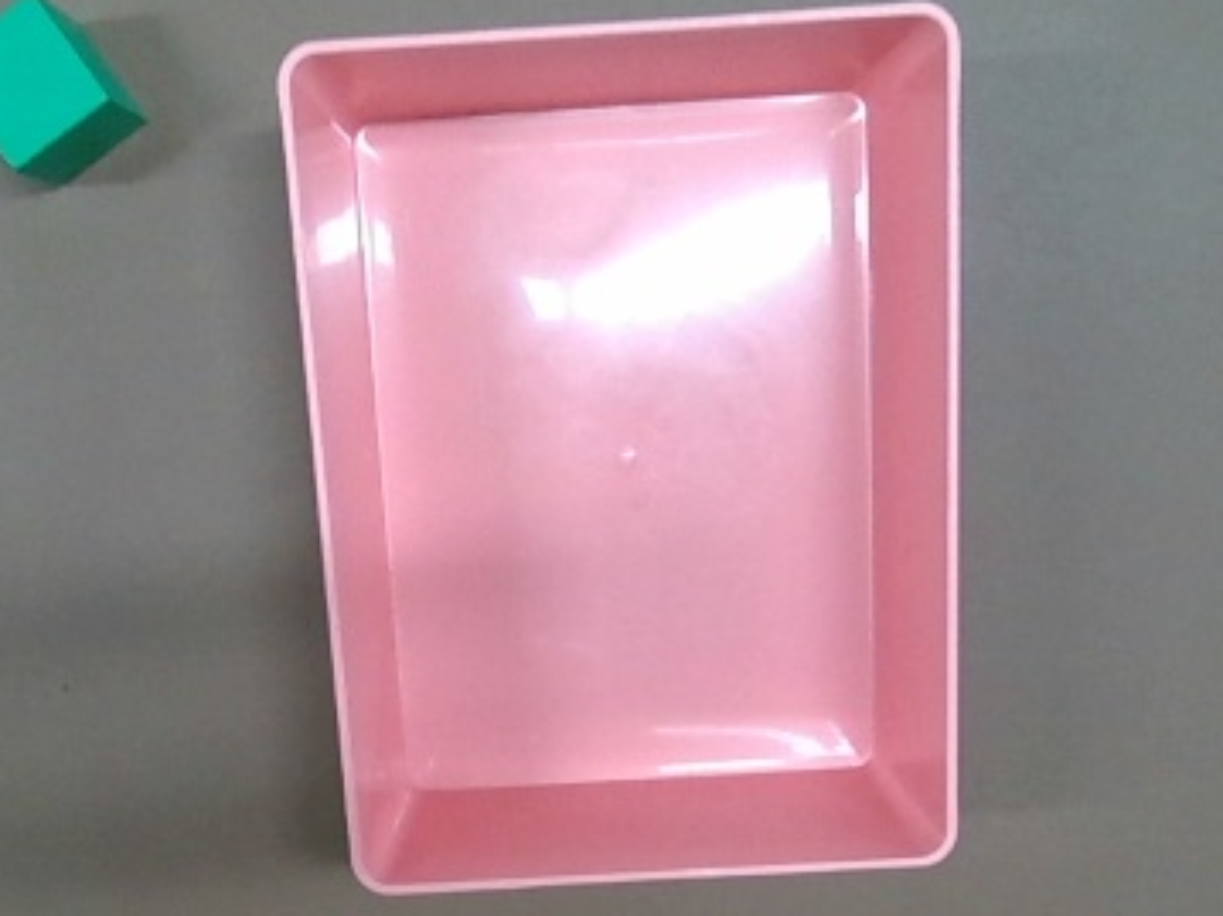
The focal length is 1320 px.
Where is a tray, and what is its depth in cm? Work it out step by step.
Pixel: (328, 509)
Endpoints: (616, 25), (669, 878)
Apparent span = √((669 − 616)² + (878 − 25)²) = 855 px
True span ≈ 32.6 cm
Distance from the camera = focal length × true span ÷ apparent span = 1320 × 32.6 ÷ 855 = 50.3 cm
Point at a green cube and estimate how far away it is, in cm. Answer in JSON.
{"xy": [39, 90], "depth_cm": 51.4}
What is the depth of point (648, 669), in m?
0.614
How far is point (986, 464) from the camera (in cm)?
58.9
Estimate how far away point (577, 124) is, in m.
0.559
